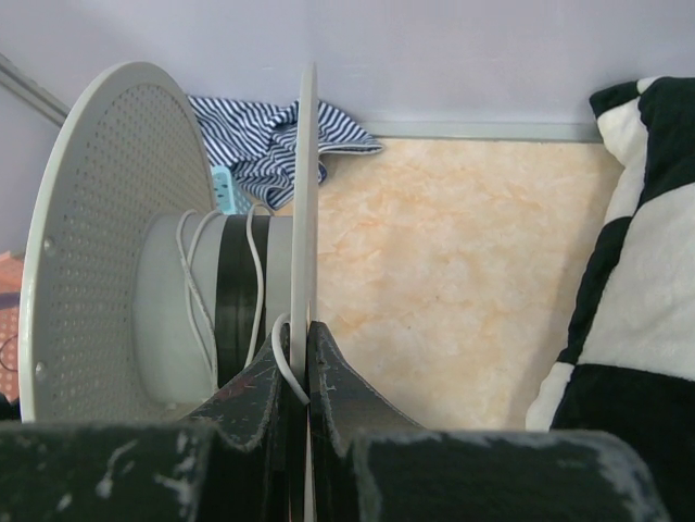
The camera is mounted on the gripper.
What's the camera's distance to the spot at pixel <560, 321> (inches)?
19.6 inches or so.
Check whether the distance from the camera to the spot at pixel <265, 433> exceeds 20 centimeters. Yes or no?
no
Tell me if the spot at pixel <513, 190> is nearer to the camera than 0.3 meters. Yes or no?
no
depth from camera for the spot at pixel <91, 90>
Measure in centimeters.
That's 13.4 centimeters.
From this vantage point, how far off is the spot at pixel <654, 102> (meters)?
I'd say 0.450 meters.
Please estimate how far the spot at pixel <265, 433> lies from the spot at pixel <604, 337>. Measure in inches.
Somewhere around 14.9 inches.
